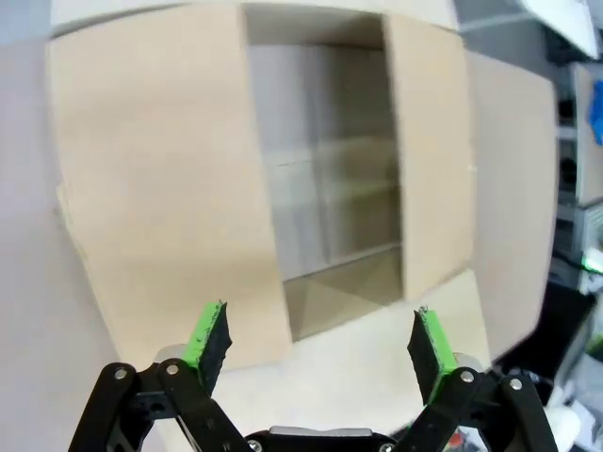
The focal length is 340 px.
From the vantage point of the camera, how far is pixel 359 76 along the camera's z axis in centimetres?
34.9

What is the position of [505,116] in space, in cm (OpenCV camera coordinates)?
(34.1, -19.2, 48.0)

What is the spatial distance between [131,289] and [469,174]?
0.989 ft

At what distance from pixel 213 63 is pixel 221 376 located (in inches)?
8.24

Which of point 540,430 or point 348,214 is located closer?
point 540,430

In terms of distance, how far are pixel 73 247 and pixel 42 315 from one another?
8.2 centimetres

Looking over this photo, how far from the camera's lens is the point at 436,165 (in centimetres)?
27.3

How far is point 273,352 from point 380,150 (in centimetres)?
25.4

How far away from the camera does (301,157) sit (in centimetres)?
33.9

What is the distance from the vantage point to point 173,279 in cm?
20.2

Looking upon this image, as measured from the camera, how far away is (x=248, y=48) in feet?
0.954

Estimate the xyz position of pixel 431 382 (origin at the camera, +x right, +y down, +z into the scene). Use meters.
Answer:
(0.045, 0.053, 0.105)

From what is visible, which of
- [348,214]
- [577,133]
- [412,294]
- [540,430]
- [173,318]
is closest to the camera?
[540,430]

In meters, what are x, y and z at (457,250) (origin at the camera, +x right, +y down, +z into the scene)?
(0.154, 0.020, 0.314)

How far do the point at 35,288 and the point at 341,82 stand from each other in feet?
1.234

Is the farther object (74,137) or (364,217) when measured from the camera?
(364,217)

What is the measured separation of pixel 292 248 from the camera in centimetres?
35.4

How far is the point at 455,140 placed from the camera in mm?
278

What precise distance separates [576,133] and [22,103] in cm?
169.6

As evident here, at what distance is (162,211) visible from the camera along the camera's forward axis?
0.620 ft

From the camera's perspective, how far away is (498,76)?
46.1 cm

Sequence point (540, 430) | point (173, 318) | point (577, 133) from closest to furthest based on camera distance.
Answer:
1. point (540, 430)
2. point (173, 318)
3. point (577, 133)

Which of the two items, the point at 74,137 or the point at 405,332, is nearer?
the point at 74,137
